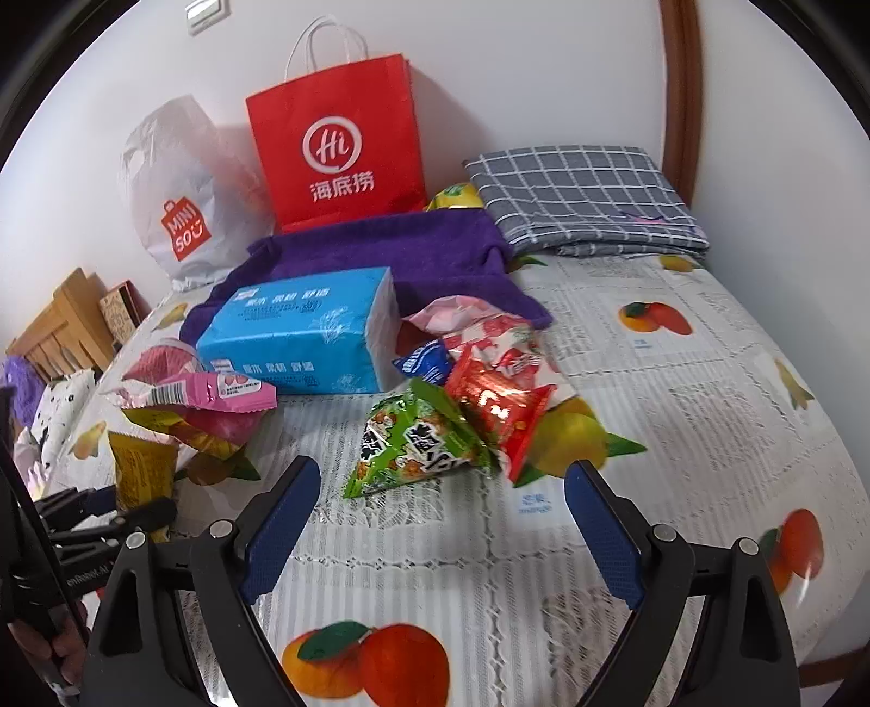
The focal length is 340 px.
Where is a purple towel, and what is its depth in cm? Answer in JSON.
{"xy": [391, 250], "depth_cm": 40.9}
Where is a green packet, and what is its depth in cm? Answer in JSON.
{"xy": [412, 441], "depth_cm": 16.1}
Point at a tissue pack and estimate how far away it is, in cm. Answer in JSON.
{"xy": [304, 332], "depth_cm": 20.6}
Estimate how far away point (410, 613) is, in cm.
12.8
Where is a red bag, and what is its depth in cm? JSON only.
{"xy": [336, 147], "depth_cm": 36.5}
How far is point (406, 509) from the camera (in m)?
0.168
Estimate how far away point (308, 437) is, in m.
0.213
